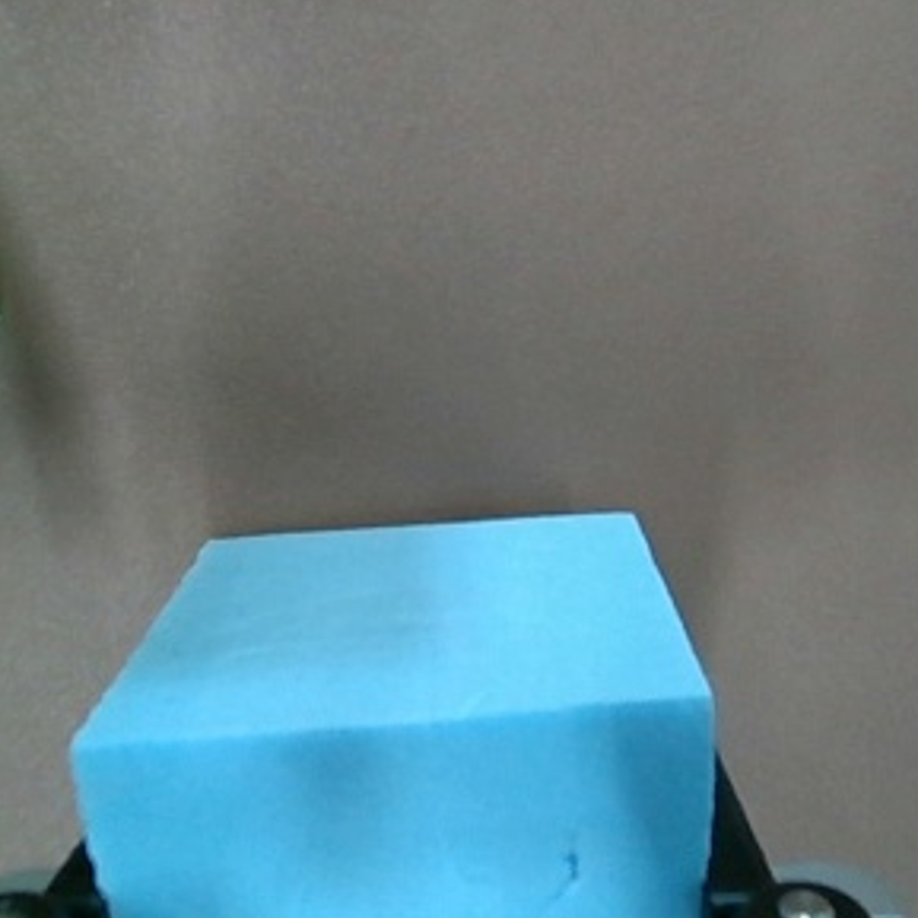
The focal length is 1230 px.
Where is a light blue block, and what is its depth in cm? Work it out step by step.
Position in the image: (395, 763)
Opposite edges: (81, 806), (709, 806)
Apparent size = 709 − 81 = 628 px
Actual size ≈ 5.8 cm
Distance from the camera = focal length × actual size / apparent size = 1230 × 5.8 / 628 = 11.4 cm
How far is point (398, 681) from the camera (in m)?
0.121
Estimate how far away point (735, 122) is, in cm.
17.1
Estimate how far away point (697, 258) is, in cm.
17.4
